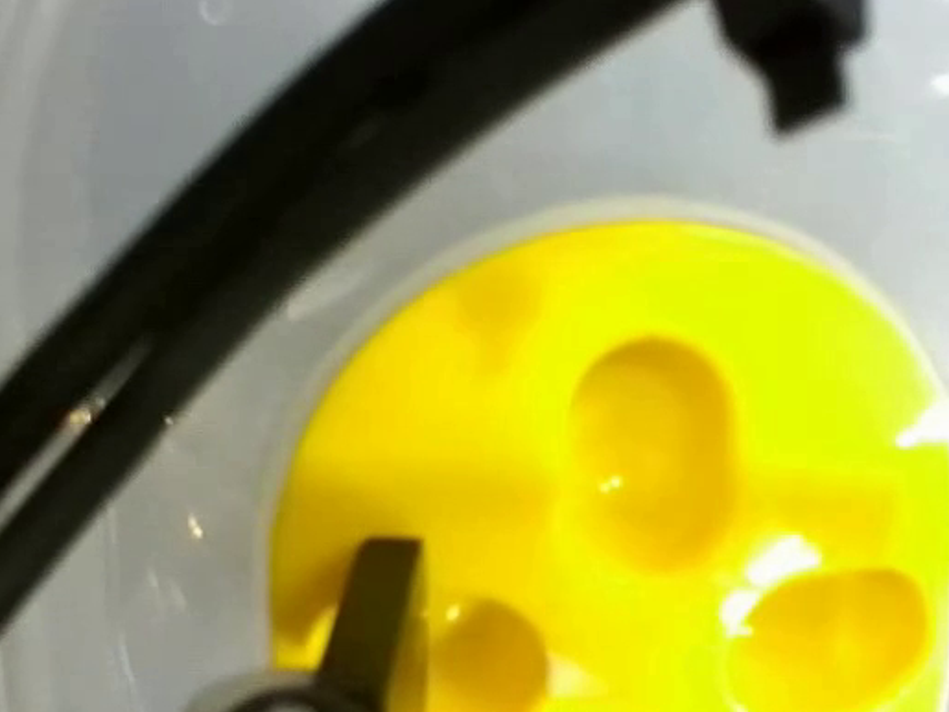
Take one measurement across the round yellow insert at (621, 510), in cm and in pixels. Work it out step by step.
Physical size ≈ 8.8 cm
Edge pixels: (337, 375), (943, 664)
Size in the image = √((943 - 337)² + (664 - 375)²) = 671 px
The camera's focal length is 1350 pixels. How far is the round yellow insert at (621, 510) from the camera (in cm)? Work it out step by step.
Distance = focal length × physical size / size in the image = 1350 × 8.8 / 671 = 17.7 cm
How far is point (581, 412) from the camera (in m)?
0.172
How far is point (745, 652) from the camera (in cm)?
17.6
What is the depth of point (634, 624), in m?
0.172
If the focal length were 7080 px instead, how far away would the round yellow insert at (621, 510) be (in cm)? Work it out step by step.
Distance = focal length × physical size / size in the image = 7080 × 8.8 / 671 = 92.9 cm
